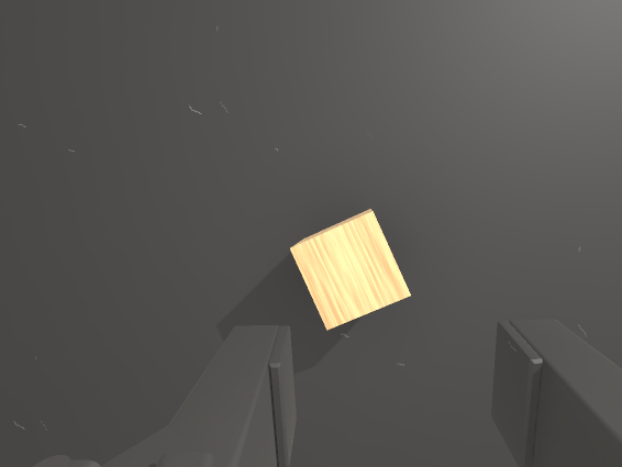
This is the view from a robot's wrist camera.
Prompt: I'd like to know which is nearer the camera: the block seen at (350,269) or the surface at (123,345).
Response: block seen at (350,269)

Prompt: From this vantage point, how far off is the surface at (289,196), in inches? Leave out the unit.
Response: 6.3

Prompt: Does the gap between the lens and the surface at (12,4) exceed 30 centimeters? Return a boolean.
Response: False

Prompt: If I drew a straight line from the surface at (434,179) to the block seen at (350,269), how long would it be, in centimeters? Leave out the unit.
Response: 5.6

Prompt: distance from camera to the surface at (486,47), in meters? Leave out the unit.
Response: 0.143

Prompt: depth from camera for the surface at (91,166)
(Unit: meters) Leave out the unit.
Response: 0.171

